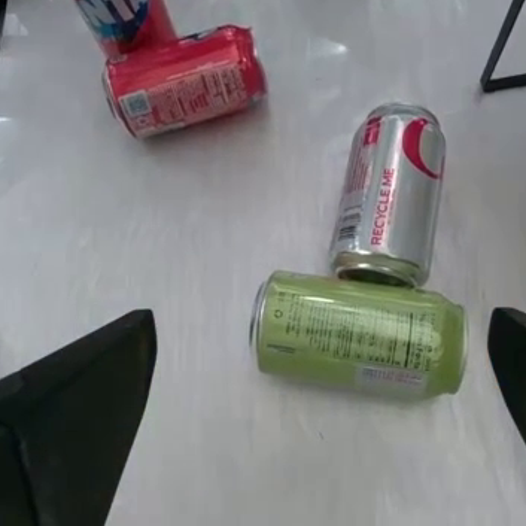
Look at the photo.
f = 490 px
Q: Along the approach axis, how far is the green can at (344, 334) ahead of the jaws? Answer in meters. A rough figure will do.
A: 0.14 meters
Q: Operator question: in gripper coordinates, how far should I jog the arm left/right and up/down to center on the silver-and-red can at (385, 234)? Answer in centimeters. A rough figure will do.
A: 5 centimeters to the right, 3 centimeters down
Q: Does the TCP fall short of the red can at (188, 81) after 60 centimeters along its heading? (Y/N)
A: N
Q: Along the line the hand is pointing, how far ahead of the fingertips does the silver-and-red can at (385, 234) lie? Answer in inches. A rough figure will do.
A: 7 inches
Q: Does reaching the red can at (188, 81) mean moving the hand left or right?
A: left
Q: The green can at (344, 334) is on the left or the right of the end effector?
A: right
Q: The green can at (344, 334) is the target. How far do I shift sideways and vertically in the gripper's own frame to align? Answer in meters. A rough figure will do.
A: 0.03 meters to the right, 0.08 meters down
